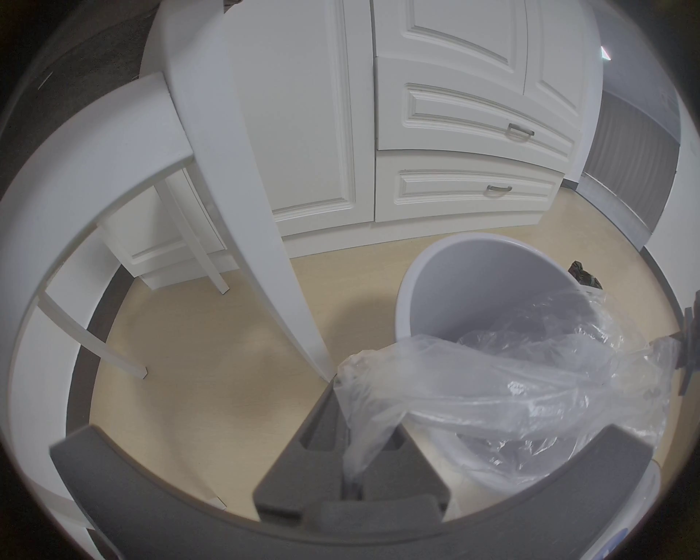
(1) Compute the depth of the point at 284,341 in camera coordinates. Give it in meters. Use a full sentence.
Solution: The point at 284,341 has a depth from the camera of 0.37 meters.
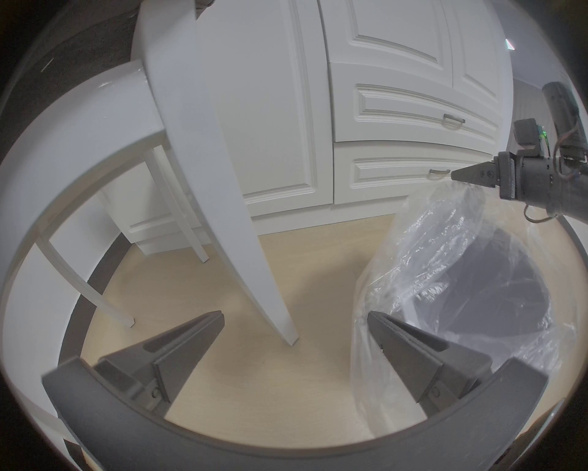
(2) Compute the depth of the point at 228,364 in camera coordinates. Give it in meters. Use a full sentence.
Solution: The point at 228,364 has a depth from the camera of 0.25 meters.
